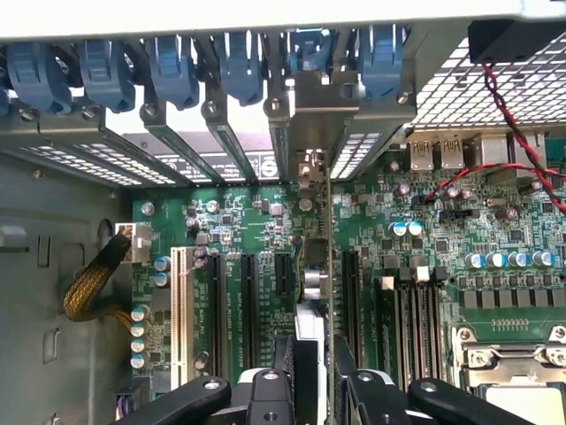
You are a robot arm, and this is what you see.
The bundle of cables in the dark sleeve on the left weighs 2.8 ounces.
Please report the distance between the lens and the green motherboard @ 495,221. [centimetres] Somewhere near 21.4 centimetres.
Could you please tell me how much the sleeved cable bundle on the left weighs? 2.8 ounces
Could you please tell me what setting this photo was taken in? Inside an open computer case
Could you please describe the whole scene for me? A black gripper reaches in from the bottom of the view over a green circuit board inside a metal computer case. Blue plastic clips line the top above the expansion slot openings, and red and black wires hang down at the upper right. A bundle of cables in a dark sleeve plugs into the board on the left.
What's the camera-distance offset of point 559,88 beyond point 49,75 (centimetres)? Estimated 4.0 centimetres.
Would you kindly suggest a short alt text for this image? Robot gripper reaching into an open computer
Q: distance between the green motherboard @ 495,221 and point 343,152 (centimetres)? ~12.9 centimetres
